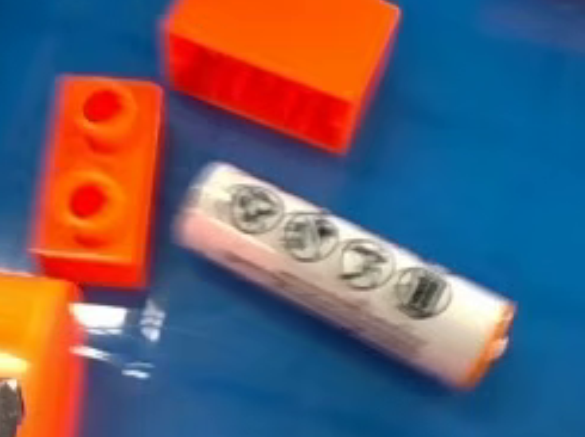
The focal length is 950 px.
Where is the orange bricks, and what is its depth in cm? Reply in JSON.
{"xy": [282, 34], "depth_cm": 15.6}
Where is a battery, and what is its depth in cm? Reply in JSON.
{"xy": [345, 271], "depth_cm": 14.5}
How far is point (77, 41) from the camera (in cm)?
17.0
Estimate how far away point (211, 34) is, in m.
0.156
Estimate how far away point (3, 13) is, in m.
0.171
